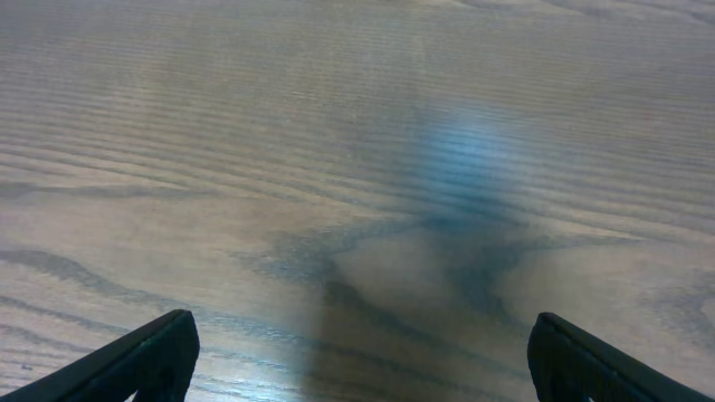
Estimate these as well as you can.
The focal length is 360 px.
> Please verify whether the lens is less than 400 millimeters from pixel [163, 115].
Yes
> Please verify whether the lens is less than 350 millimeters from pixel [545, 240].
Yes
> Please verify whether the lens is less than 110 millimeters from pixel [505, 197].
No
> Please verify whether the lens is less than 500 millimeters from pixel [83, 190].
Yes
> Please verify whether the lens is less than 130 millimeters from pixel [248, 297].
No
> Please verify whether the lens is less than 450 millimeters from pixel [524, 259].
Yes
